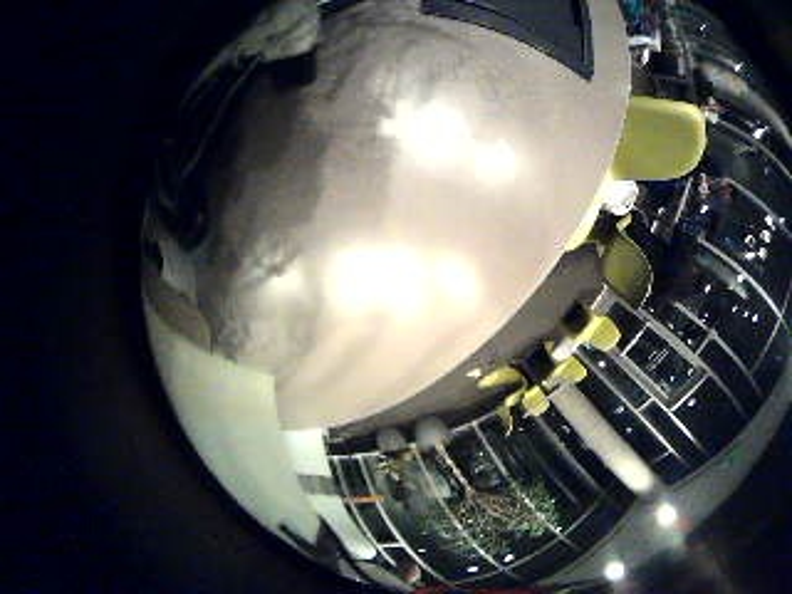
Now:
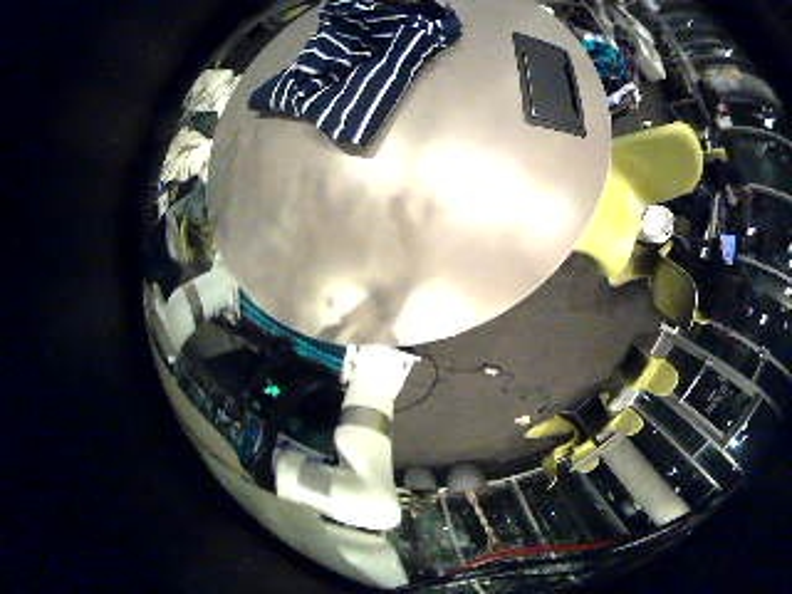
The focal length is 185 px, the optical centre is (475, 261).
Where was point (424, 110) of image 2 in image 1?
out of view
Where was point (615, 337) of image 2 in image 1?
[559, 295]
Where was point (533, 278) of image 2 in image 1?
[450, 360]
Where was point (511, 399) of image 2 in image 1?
hidden
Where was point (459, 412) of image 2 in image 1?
hidden
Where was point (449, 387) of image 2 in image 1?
hidden
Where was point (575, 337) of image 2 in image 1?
hidden
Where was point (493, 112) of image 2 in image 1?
out of view
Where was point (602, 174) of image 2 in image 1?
[605, 162]
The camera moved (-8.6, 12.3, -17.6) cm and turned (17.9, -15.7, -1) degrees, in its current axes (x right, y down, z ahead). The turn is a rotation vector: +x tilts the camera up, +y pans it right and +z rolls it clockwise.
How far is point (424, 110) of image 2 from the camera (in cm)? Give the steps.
In image 1: out of view, so can't triangulate
Estimated depth ≈ 21.0 cm
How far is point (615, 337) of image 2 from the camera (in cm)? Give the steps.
In image 1: (559, 295)
Lens distortion: too large to triangulate
Estimated depth ≈ 164.3 cm
